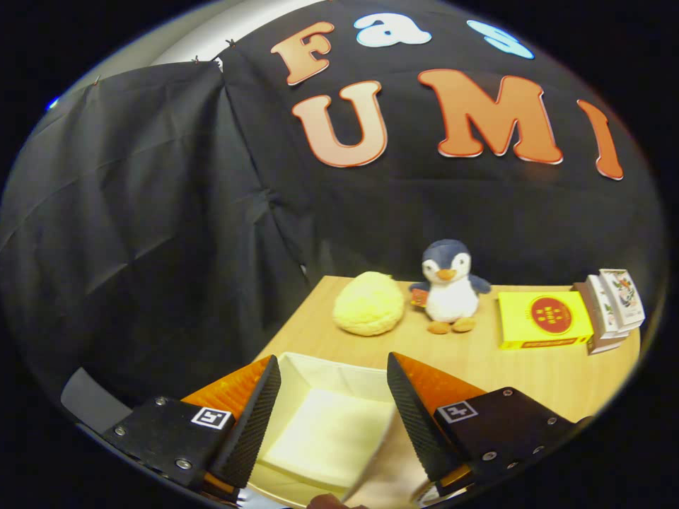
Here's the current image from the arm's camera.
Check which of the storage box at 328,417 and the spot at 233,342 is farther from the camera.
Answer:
the spot at 233,342
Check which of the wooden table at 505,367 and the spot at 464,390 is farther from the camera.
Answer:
the wooden table at 505,367
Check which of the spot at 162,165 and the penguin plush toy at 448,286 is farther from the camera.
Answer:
the spot at 162,165
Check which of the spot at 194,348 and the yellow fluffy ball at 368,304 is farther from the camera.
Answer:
the spot at 194,348
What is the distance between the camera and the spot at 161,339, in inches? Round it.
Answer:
Close to 25in.
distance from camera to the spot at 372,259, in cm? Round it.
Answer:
It's about 90cm away.
